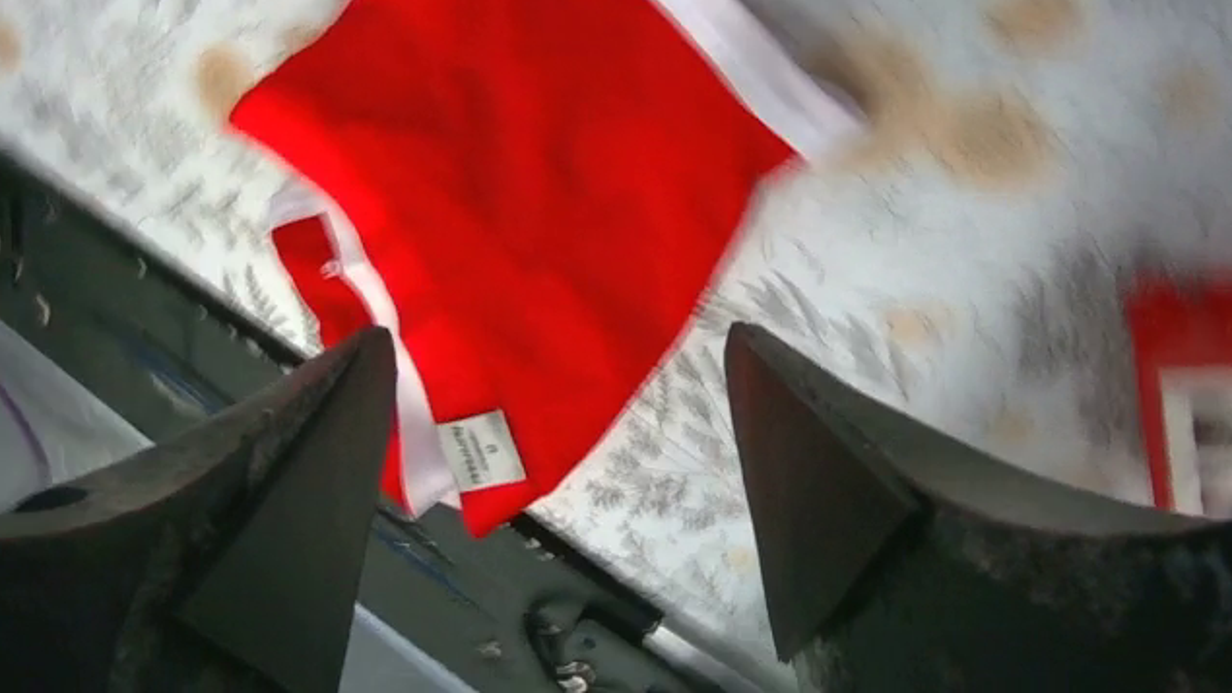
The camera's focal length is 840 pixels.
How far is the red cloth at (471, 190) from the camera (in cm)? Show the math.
True size ≈ 18.8 cm
Edges: (295, 54), (670, 344)
Size in the image = √((670 − 295)² + (344 − 54)²) = 474 px
Depth = focal length × true size ÷ size in the image = 840 × 18.8 ÷ 474 = 33.3 cm
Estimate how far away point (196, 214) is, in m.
0.432
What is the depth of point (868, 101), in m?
0.269
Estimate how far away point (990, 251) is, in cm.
26.6
